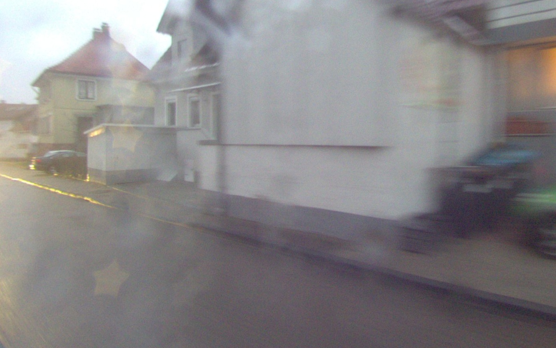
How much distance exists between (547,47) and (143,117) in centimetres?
3498

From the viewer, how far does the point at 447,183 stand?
6.44m

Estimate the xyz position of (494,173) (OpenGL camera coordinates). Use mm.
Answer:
(3752, 0, -6672)

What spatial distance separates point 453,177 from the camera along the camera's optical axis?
6038 millimetres

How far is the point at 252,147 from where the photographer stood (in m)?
7.94

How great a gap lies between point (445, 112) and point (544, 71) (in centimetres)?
293

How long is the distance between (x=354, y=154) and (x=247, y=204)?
2915 mm

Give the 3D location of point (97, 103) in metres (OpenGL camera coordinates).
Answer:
(-15.38, 5.91, -35.20)

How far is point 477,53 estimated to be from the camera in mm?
7313

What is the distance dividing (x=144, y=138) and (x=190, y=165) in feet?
9.27

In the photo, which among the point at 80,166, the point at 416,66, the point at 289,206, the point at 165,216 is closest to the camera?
the point at 416,66

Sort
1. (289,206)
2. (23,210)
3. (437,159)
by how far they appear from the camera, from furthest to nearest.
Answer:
1. (23,210)
2. (289,206)
3. (437,159)

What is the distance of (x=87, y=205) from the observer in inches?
525

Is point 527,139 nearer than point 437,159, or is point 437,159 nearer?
point 437,159

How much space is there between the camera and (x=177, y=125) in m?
19.4

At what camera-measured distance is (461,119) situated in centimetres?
685

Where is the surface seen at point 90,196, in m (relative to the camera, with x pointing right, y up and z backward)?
(-6.74, -0.74, -15.14)

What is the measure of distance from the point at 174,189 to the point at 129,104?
2350cm

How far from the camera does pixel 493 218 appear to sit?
6.05 meters

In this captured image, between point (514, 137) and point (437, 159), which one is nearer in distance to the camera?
point (437, 159)

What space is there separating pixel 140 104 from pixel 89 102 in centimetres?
420

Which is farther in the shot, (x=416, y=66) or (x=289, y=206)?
(x=289, y=206)

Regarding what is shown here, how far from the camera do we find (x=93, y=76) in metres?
34.6
